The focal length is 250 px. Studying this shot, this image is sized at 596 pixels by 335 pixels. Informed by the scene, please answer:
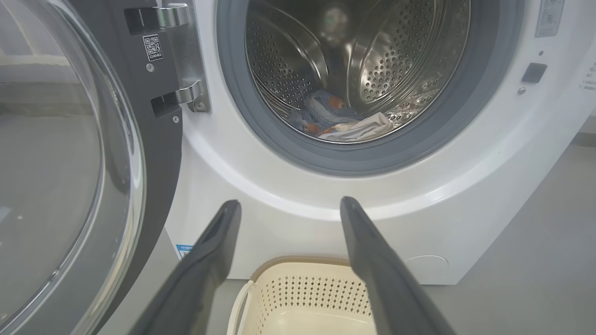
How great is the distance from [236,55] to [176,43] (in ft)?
0.19

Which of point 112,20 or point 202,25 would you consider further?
point 202,25

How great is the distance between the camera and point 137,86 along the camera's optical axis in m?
0.20

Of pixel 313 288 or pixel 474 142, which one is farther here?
pixel 313 288

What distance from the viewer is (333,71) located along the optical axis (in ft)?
1.98

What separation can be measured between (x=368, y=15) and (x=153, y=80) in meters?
0.49

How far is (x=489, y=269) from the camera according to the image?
0.57 meters

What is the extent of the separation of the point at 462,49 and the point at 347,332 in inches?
19.46

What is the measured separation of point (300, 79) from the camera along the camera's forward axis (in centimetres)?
61.2

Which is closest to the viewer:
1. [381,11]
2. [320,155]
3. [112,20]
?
[112,20]

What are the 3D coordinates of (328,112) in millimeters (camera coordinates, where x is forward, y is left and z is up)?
(584, -71, 128)

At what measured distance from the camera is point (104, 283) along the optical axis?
16.5 centimetres

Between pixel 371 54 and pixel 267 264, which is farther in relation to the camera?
pixel 371 54

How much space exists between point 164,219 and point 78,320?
140mm

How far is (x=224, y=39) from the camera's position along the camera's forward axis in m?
0.26

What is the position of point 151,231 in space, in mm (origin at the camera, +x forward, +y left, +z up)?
(271, 159, -70)

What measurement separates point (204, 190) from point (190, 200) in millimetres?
33

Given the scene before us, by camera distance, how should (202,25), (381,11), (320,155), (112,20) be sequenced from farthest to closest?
(381,11) → (320,155) → (202,25) → (112,20)

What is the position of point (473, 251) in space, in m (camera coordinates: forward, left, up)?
(0.444, -0.312, -0.150)

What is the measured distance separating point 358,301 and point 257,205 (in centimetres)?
27.1

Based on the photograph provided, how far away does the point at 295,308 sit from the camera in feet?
1.58

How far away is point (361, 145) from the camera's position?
0.39 metres

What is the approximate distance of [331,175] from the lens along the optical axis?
0.37m
